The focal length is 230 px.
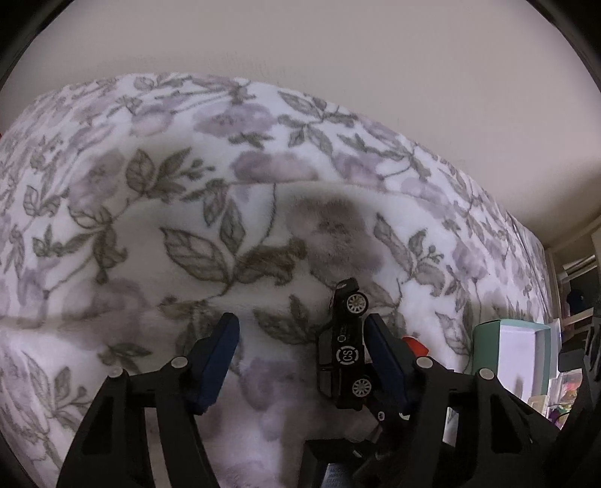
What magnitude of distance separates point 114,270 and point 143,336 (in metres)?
0.05

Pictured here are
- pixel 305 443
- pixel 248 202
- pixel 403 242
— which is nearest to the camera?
pixel 305 443

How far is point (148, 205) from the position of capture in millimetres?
131

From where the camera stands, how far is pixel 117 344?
9.6 centimetres

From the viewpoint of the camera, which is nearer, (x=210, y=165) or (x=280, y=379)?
(x=280, y=379)

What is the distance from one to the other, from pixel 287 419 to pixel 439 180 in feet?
0.92

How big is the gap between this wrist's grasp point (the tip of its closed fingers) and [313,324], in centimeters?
1.0

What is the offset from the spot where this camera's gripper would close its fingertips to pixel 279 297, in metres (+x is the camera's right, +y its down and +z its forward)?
(-0.011, -0.012, 0.002)

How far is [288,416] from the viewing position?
4.31 inches

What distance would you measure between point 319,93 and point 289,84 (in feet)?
0.13

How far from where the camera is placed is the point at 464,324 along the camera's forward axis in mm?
164

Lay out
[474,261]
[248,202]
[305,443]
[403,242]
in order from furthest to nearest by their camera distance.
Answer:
[474,261], [403,242], [248,202], [305,443]

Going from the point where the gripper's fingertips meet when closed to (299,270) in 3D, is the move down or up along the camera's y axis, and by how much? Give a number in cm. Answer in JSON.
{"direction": "up", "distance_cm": 2.7}

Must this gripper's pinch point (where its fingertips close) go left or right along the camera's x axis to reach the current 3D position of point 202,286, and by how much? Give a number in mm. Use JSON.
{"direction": "left", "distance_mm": 55}

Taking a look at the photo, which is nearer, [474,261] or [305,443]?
[305,443]

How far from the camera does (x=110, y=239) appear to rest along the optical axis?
0.383 ft

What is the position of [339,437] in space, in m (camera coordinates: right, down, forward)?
(0.025, 0.112, 0.110)

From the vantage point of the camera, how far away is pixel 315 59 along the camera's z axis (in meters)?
0.19

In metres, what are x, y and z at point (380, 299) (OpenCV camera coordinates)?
(0.056, 0.029, 0.151)

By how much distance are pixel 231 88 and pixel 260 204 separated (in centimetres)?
16.9

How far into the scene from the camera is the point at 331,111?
21.9 cm

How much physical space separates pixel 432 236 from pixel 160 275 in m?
0.22

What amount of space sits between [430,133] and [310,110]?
0.17 meters

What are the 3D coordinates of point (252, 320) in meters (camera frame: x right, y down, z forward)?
(-0.026, 0.035, 0.124)

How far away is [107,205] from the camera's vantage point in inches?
4.86

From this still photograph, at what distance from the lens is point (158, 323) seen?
0.356ft

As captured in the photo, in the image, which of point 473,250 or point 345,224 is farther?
point 473,250
